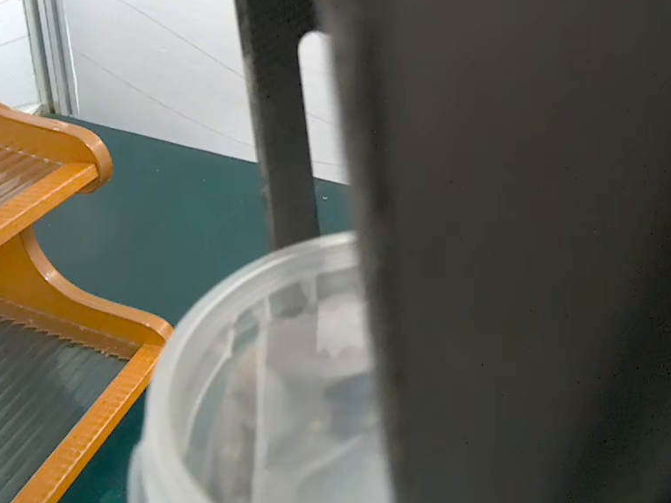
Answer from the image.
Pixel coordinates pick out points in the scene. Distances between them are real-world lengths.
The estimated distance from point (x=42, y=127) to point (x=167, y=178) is 28 cm.
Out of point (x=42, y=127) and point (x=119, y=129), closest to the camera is point (x=42, y=127).
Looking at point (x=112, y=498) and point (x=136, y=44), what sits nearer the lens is point (x=112, y=498).
